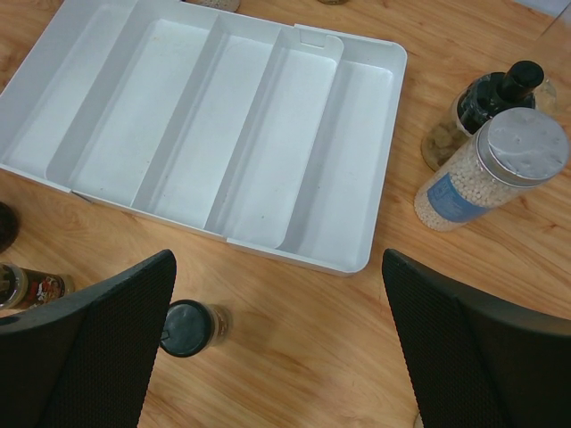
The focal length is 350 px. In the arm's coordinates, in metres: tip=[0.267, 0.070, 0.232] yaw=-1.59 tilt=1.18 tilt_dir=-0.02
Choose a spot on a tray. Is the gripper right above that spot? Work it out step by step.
Tray: at (215, 134)
Spot straight below the gripper: (282, 298)
Offset right in the image ≈ -0.078 m
Offset up in the image ≈ 0.188 m
Image right, in the arm's axes = (cos(yaw), sin(yaw)) = (cos(-1.59), sin(-1.59)) = (-0.019, -1.000)
Image up, in the arm's axes = (-sin(yaw), cos(yaw)) = (1.000, -0.019)
Move = offset right * image right + offset up * image up = -0.078 * (-0.019, -1.000) + 0.188 * (1.000, -0.019) = (0.189, 0.074) m
New position = tip + move = (0.267, 0.070) + (0.189, 0.074) = (0.456, 0.144) m
Distance to move = sqrt(0.189^2 + 0.074^2) = 0.203 m
Lined up (within 0.02 m)? 0.203 >= 0.02, so no
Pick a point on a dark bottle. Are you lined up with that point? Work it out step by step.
Dark bottle: at (491, 99)
Spot straight below the gripper: (282, 298)
Offset right in the image ≈ 0.177 m
Offset up in the image ≈ 0.152 m
Image right, in the arm's axes = (cos(yaw), sin(yaw)) = (cos(-1.59), sin(-1.59)) = (-0.019, -1.000)
Image up, in the arm's axes = (-sin(yaw), cos(yaw)) = (1.000, -0.019)
Move = offset right * image right + offset up * image up = 0.177 * (-0.019, -1.000) + 0.152 * (1.000, -0.019) = (0.149, -0.180) m
New position = tip + move = (0.267, 0.070) + (0.149, -0.180) = (0.416, -0.110) m
Distance to move = sqrt(0.149^2 + (-0.180)^2) = 0.234 m
Lined up (within 0.02 m)? 0.234 >= 0.02, so no
